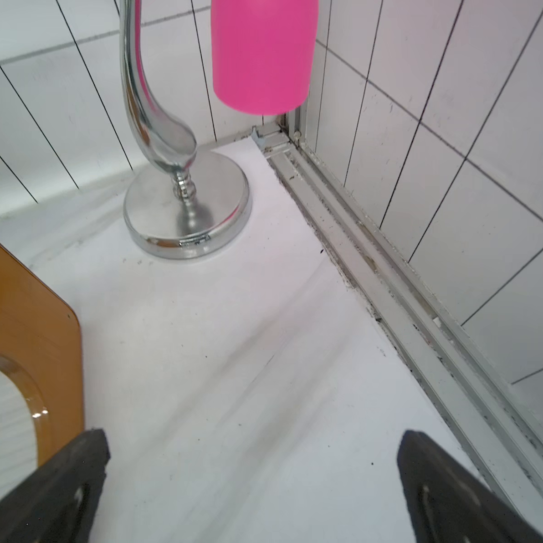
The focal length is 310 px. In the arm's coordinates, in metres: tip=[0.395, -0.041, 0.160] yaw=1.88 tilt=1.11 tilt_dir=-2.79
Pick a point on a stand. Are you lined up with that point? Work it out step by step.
Stand: pixel (187, 213)
Going straight down, the gripper lands at: (273, 488)
Gap right in the picture ~ -0.087 m
Gap up in the picture ~ 0.233 m
Picture right, in the arm's axes = (cos(yaw), sin(yaw)) = (cos(1.88), sin(1.88)) = (-0.304, 0.953)
Picture up, in the arm's axes = (-sin(yaw), cos(yaw)) = (-0.953, -0.304)
Move = gap right * picture right + gap up * picture up = -0.087 * (-0.304, 0.953) + 0.233 * (-0.953, -0.304) = (-0.196, -0.154) m
Goal = tip + move = (0.395, -0.041) + (-0.196, -0.154) = (0.199, -0.195) m
Distance to move = sqrt((-0.196)**2 + (-0.154)**2) = 0.249 m
Lined up (within 0.02 m)? 0.249 >= 0.02, so no
